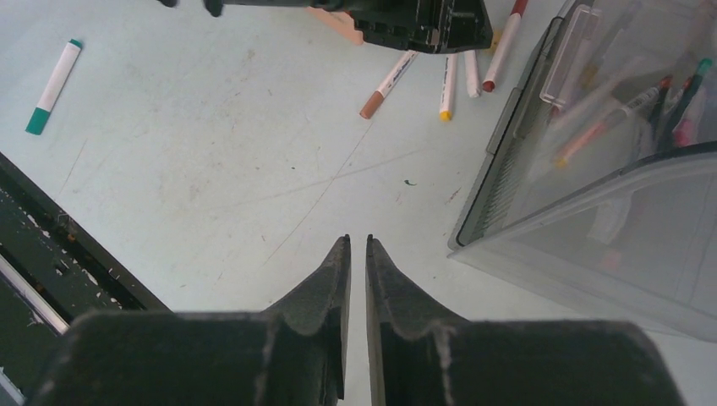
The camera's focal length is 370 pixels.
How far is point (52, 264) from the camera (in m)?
0.38
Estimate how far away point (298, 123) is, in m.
0.40
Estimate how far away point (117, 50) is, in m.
0.44
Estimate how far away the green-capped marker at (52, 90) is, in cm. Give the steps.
Actual size ≈ 12.1 cm
Opposite edges: (32, 133), (76, 41)
Apparent size = sqrt((76 - 32)^2 + (133 - 41)^2) = 102 px
Depth = focal length * actual size / apparent size = 370 * 12.1 / 102 = 43.9 cm
